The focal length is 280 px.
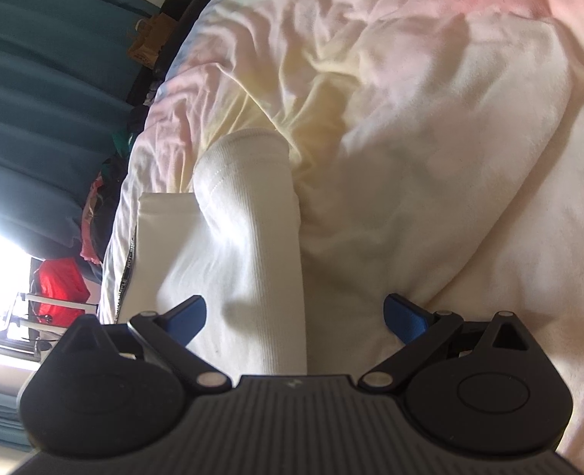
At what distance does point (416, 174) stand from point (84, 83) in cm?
168.0

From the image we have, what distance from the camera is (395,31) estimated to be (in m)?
0.170

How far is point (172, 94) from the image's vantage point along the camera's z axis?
17.42 inches

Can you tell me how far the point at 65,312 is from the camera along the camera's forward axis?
3.222 ft

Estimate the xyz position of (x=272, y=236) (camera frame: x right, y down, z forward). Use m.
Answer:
(-0.009, 0.000, 0.128)

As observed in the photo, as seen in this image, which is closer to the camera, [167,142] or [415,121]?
[415,121]

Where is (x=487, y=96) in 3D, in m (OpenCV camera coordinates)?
(0.108, -0.077, 0.116)

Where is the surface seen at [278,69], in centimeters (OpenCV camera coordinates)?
(-1.5, -17.8, 26.5)

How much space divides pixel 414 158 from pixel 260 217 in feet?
0.296

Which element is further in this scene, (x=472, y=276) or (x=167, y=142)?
(x=167, y=142)

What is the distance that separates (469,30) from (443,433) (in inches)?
8.55

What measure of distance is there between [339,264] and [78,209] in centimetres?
156.0

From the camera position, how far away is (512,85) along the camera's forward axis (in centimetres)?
10.4

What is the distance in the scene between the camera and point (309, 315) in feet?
0.525

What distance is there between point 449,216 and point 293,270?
0.080 meters

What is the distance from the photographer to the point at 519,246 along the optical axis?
0.098m

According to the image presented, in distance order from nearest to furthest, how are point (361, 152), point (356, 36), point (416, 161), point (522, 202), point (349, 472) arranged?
point (349, 472)
point (522, 202)
point (416, 161)
point (361, 152)
point (356, 36)

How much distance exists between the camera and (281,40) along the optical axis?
27.1 centimetres

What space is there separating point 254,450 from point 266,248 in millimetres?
94

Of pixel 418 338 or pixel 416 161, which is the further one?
pixel 416 161

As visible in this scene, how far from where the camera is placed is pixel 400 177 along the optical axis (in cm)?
14.8

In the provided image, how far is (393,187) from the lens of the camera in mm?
150

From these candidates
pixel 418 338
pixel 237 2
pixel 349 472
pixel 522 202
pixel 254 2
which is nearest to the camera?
pixel 349 472
